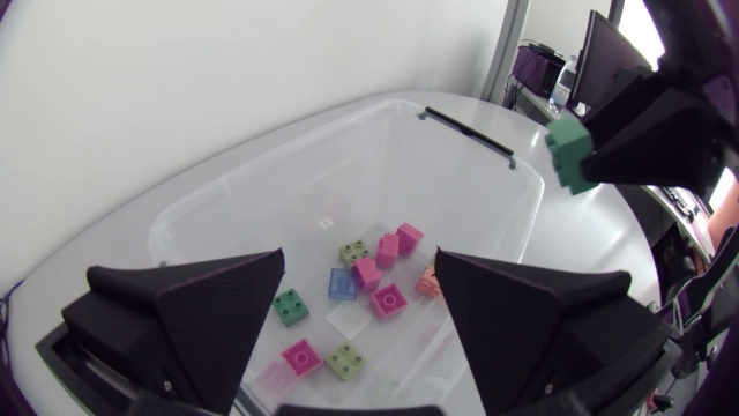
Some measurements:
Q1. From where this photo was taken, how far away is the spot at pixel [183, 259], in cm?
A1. Approximately 14.0 cm.

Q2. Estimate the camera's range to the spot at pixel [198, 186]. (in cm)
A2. Depth: 39.6 cm.

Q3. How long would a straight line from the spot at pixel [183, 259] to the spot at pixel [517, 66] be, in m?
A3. They're about 1.515 m apart.

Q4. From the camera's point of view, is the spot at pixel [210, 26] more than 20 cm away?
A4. yes

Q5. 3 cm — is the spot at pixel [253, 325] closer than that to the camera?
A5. no

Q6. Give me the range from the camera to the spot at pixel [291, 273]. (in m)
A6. That's 0.272 m.

